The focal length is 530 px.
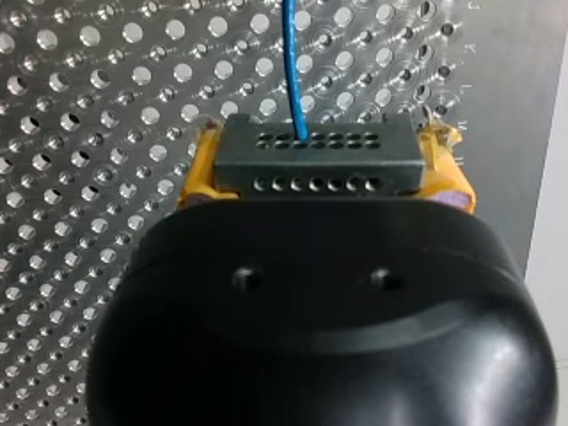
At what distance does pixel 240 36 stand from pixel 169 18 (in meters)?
0.03

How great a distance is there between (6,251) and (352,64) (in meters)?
0.22

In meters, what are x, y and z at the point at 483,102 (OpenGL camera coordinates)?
(0.107, 0.060, -0.284)

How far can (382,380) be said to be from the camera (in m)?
0.07

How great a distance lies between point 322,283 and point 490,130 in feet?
0.81

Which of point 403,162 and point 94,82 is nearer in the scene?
point 403,162

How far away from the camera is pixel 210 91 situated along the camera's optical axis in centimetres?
27.5

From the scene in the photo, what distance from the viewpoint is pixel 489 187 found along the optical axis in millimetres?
310

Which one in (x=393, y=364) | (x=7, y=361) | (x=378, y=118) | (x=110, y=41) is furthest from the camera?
(x=7, y=361)

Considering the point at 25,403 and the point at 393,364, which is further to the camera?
the point at 25,403

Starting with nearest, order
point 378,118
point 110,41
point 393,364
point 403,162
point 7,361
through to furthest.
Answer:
point 393,364, point 403,162, point 110,41, point 378,118, point 7,361

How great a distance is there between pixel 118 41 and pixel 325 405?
9.26 inches

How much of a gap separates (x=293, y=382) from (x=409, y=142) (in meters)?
0.08

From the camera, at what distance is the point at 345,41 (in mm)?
265

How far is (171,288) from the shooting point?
0.08 m

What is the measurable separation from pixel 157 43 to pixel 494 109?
0.18 metres

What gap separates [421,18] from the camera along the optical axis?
0.857 feet

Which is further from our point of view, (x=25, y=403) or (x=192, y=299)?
(x=25, y=403)

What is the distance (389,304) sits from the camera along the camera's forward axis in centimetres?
7.3

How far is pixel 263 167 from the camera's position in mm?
124

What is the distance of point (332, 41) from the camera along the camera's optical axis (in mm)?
264

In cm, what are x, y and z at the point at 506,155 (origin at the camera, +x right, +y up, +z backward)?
(12.7, 3.3, -30.1)

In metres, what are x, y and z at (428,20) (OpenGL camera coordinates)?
(0.071, 0.095, -0.262)
